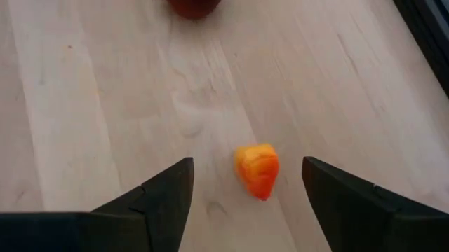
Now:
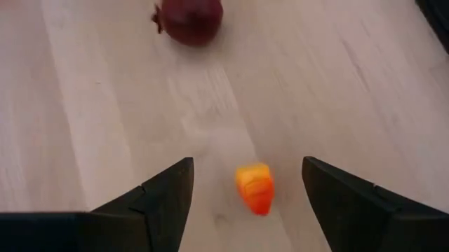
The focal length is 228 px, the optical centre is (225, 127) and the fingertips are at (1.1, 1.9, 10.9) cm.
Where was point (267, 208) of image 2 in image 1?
[269, 190]
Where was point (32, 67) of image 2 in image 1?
out of view
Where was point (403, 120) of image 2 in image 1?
[390, 110]
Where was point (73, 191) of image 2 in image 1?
[25, 171]
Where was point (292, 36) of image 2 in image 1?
[290, 22]
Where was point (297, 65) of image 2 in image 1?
[295, 50]
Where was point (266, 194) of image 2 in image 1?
[272, 173]
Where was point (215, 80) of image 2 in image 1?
[212, 57]
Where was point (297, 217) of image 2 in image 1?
[297, 203]
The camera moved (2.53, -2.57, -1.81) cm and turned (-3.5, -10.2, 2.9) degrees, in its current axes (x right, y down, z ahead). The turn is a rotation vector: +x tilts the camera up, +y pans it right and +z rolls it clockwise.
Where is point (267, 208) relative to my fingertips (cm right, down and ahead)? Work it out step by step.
In image 1: (269, 190)
Lens distortion: small
Corrected for the turn = (269, 190) rotated by (3.5, 10.2, -2.9) degrees = (315, 175)
Disparity in x = 315 - 267 = 48 px
Pixels from centre = 315 - 225 = 90 px
Depth = (focal length * move right - pixels from centre * move ahead) / disparity = (228 * 2.53 - 90 * (-1.81)) / 48 = (576.84 - (-162.9)) / 48 = 739.74 / 48 = 15.4 cm
Right of the camera = (x - centre x) * depth / focal length = (267 - 225) * 15.4 / 228 = 2.8 cm
Down from the camera = (y - centre y) * depth / focal length = (208 - 127) * 15.4 / 228 = 5.5 cm
Offset = (right, down, depth) - fingertips = (2.8, 5.5, 15.4) - (1.1, 1.9, 10.9) = (1.7, 3.6, 4.5) cm
If I closed now, would that point be between the fingertips? no
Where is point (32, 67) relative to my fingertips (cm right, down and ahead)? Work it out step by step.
In image 1: out of view, so can't triangulate
Depth by eye ~ 20.7 cm
Right of the camera ~ -17.8 cm
Down from the camera ~ -5.5 cm
Offset = (right, down, depth) - fingertips = (-17.8, -5.5, 20.7) - (1.1, 1.9, 10.9) = (-18.9, -7.4, 9.8) cm
If I closed now, would that point be between the fingertips? no
